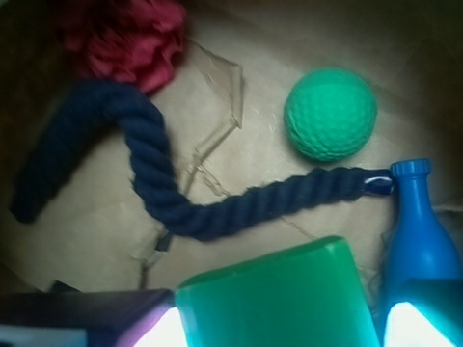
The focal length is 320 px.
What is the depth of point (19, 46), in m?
0.13
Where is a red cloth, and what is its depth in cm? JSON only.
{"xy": [122, 29], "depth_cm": 12.9}
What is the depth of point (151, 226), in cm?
15.9
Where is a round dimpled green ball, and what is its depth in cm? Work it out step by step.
Position in the image: (329, 113)
Opposite edges: (330, 67), (330, 161)
Size in pixels = 161 − 67 = 94 px
Real size ≈ 4.0 cm
Depth = focal length × real size / size in pixels = 320 × 4.0 / 94 = 13.6 cm
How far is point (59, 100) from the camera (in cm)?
16.2
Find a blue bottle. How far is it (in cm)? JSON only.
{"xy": [417, 236], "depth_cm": 13.7}
